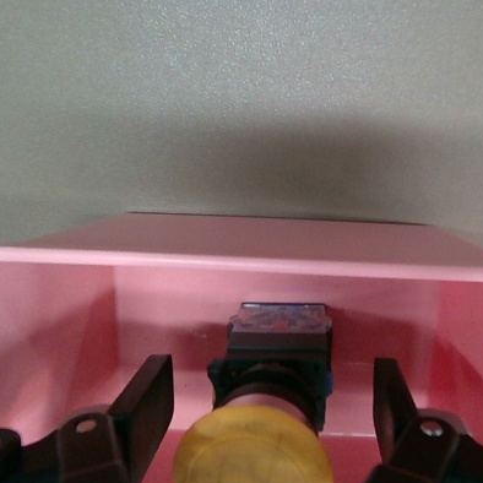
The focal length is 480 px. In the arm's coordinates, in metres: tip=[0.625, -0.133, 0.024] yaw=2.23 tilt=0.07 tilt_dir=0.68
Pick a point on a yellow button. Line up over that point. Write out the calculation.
Yellow button: pixel (253, 463)
Going straight down, the gripper lands at: (279, 341)
Offset right in the image ≈ -0.003 m
Offset up in the image ≈ 0.011 m, after correcting for the viewing angle (in raw pixels, the point is below the landing spot)
Image right, in the arm's axes = (cos(yaw), sin(yaw)) = (cos(2.23), sin(2.23)) = (-0.612, 0.790)
Image up, in the arm's axes = (-sin(yaw), cos(yaw)) = (-0.790, -0.612)
Move = offset right · image right + offset up · image up = -0.003 · (-0.612, 0.790) + 0.011 · (-0.790, -0.612) = (-0.007, -0.009) m
New position = tip + move = (0.625, -0.133) + (-0.007, -0.009) = (0.618, -0.142) m
Length of the move = √((-0.007)² + (-0.009)²) = 0.011 m
Lined up before moving (within 0.02 m)? 0.011 < 0.02, so yes
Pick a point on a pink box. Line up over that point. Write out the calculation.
Pink box: pixel (281, 260)
Going straight down, the gripper lands at: (279, 341)
Offset right in the image ≈ 0.004 m
Offset up in the image ≈ 0.055 m
Image right, in the arm's axes = (cos(yaw), sin(yaw)) = (cos(2.23), sin(2.23)) = (-0.612, 0.790)
Image up, in the arm's axes = (-sin(yaw), cos(yaw)) = (-0.790, -0.612)
Move = offset right · image right + offset up · image up = 0.004 · (-0.612, 0.790) + 0.055 · (-0.790, -0.612) = (-0.046, -0.031) m
New position = tip + move = (0.625, -0.133) + (-0.046, -0.031) = (0.579, -0.164) m
Length of the move = √((-0.046)² + (-0.031)²) = 0.055 m
Lined up before moving (within 0.02 m)? 0.055 ≥ 0.02, so no
